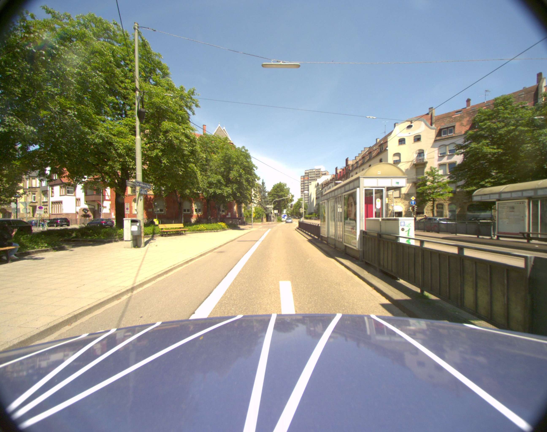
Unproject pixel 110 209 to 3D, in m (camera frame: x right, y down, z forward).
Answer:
(-36.08, -1.94, 42.35)

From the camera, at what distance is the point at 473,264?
7.69 ft

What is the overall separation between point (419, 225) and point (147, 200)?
35.8 m

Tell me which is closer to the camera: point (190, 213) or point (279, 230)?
point (279, 230)

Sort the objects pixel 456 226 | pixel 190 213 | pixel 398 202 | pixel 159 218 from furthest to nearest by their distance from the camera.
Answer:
pixel 398 202
pixel 190 213
pixel 159 218
pixel 456 226

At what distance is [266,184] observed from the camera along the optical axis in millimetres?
58358

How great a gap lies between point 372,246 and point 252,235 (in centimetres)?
1387

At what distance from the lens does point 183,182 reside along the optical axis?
15.8m

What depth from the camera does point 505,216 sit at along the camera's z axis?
33.5ft

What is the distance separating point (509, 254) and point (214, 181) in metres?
20.7

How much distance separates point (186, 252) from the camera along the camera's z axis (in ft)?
28.3

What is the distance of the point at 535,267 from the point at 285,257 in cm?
788

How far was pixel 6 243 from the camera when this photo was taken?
5.41 metres

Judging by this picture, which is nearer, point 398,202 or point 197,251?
point 197,251

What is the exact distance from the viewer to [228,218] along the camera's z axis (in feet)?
128

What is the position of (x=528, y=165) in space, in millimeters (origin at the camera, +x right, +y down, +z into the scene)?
(21456, -4420, 16243)

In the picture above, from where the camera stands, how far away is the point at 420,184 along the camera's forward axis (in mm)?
33970

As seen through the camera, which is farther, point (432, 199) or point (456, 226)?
point (432, 199)

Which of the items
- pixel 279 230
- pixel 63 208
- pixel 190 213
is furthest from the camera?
pixel 63 208

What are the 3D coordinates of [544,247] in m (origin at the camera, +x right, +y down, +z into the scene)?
(11.84, 1.29, 8.43)

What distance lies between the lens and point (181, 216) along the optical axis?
103ft

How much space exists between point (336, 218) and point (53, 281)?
8674 mm

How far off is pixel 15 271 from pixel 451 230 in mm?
21231
